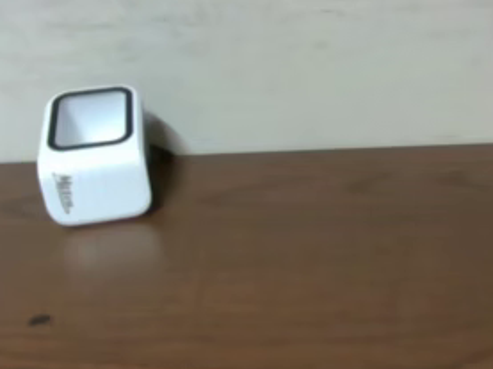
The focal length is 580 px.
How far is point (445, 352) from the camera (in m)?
0.344
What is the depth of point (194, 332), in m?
0.371
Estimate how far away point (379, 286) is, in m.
0.401
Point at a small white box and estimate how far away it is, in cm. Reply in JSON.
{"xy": [95, 148], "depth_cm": 47.4}
